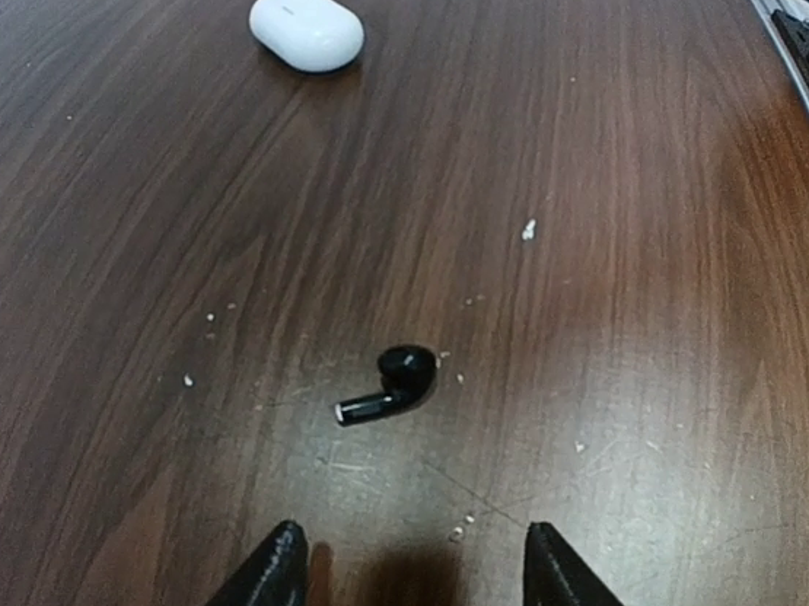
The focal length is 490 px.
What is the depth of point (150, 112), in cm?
19.4
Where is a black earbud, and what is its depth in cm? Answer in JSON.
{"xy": [405, 366], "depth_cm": 13.6}
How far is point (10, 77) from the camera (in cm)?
21.4
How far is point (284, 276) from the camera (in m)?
0.157
